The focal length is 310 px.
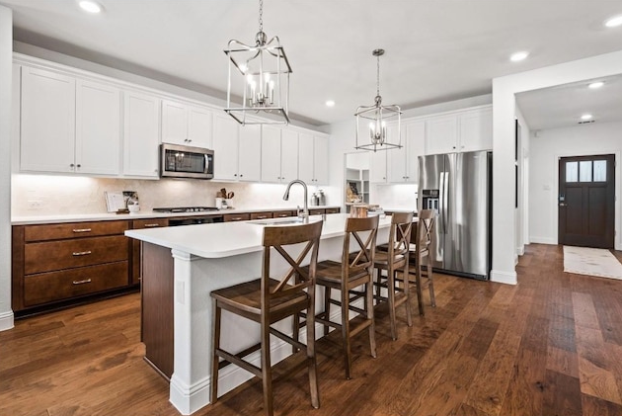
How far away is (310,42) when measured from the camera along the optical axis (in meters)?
3.18

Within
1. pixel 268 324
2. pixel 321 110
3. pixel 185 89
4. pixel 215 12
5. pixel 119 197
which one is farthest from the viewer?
pixel 321 110

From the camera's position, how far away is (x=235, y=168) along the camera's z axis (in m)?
4.84

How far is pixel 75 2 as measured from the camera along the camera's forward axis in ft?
8.39

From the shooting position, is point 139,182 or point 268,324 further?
point 139,182

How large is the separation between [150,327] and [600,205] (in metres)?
8.55

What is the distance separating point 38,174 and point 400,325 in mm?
3748

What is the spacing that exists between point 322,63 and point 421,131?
225cm

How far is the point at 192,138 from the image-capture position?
4.26 meters

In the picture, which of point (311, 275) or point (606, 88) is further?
point (606, 88)

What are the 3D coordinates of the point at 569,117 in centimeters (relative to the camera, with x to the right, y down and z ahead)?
(497, -175, 590)

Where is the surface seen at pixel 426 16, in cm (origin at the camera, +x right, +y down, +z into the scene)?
(101, -168, 270)

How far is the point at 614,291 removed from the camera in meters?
3.67

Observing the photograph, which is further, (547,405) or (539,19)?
(539,19)

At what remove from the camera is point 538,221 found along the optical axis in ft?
23.5

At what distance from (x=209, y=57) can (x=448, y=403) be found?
3919 mm

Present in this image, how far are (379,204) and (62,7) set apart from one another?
510cm

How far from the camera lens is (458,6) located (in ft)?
8.42

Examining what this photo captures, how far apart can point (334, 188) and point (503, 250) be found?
3.36m

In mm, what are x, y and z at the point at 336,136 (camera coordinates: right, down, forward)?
(536, -1513, 6540)

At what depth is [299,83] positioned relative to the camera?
14.3 feet

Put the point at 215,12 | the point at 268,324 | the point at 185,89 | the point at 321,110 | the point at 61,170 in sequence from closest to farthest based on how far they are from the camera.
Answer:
the point at 268,324 < the point at 215,12 < the point at 61,170 < the point at 185,89 < the point at 321,110

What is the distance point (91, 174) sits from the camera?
3.39 meters
